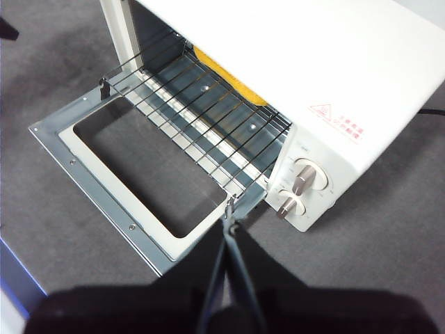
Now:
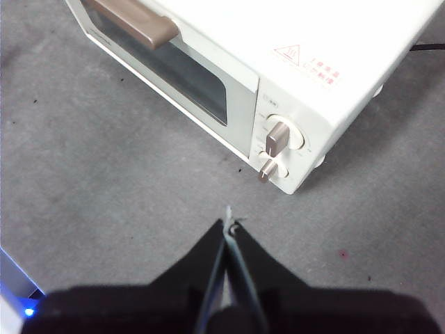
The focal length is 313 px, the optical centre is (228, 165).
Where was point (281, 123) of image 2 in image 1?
[309, 166]
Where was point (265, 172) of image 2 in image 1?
[285, 209]
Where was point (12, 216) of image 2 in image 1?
[38, 236]
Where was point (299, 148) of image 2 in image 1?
[322, 189]
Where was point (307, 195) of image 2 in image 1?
[318, 234]
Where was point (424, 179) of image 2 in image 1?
[423, 226]
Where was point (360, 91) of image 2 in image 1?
[381, 145]
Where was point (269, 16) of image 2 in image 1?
[305, 79]
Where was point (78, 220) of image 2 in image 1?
[102, 244]
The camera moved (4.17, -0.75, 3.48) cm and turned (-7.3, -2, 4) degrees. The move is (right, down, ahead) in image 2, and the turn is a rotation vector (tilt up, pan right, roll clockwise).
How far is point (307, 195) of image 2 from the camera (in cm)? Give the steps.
In image 1: (318, 234)
Lens distortion: small
Corrected for the turn = (318, 234) rotated by (7.3, 2, -4) degrees = (331, 187)
Disparity in x = 331 − 307 = 24 px
Pixels from centre = 331 − 228 = 103 px
Depth = (focal length × move right − pixels from centre × move ahead) / disparity = (313 × 4.17 − 103 × 3.48) / 24 = (1305.21 − 358.44) / 24 = 946.77 / 24 = 39.4 cm
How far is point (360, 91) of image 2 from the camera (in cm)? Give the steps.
In image 1: (381, 145)
Lens distortion: small
Corrected for the turn = (381, 145) rotated by (7.3, 2, -4) degrees = (395, 92)
Disparity in x = 395 − 360 = 35 px
Pixels from centre = 395 − 228 = 167 px
Depth = (focal length × move right − pixels from centre × move ahead) / disparity = (313 × 4.17 − 167 × 3.48) / 35 = (1305.21 − 581.16) / 35 = 724.05 / 35 = 20.7 cm
